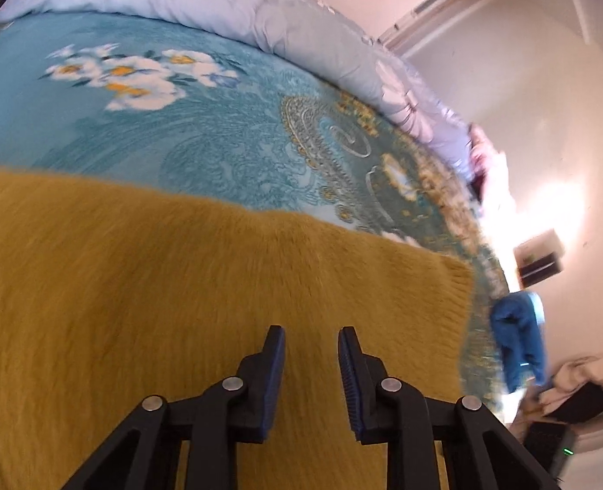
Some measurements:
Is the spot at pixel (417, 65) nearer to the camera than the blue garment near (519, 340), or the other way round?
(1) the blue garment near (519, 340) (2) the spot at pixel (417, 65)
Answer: (1)
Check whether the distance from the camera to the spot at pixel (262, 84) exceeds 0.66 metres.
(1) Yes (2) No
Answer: (2)
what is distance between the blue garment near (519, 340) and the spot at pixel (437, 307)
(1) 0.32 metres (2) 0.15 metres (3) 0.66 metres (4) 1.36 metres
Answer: (1)
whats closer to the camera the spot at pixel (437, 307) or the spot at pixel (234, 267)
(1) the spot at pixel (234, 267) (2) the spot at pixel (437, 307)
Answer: (1)
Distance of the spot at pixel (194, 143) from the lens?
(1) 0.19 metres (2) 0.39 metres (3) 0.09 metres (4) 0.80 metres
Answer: (1)
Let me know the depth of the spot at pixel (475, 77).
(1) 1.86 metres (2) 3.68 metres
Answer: (1)
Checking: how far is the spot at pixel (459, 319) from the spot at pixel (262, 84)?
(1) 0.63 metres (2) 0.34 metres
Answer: (2)
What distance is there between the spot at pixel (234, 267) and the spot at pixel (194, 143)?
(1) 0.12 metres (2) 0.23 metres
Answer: (1)
